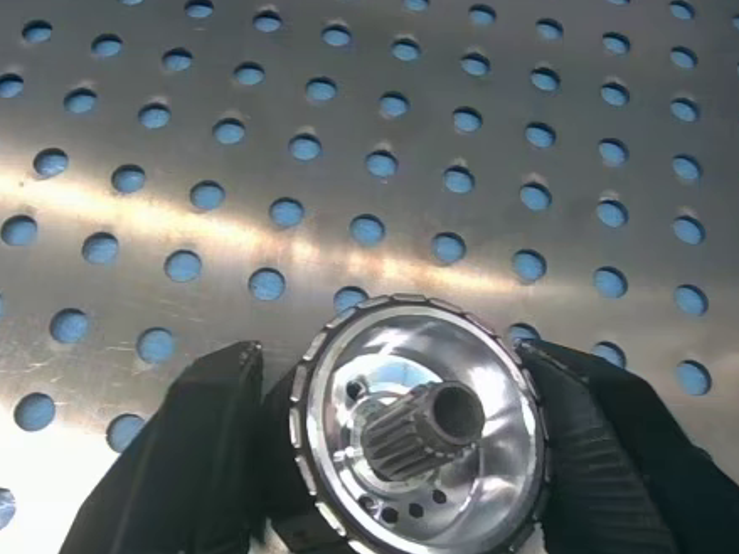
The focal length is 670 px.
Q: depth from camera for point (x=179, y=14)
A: Approximately 0.156 meters
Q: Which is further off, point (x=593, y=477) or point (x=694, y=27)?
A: Point (x=694, y=27)
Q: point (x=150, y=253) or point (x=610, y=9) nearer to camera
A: Point (x=150, y=253)
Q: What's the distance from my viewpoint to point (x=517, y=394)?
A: Approximately 0.090 meters
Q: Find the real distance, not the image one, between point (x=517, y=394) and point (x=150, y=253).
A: Approximately 0.075 meters
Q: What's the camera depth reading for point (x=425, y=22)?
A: Approximately 0.167 meters
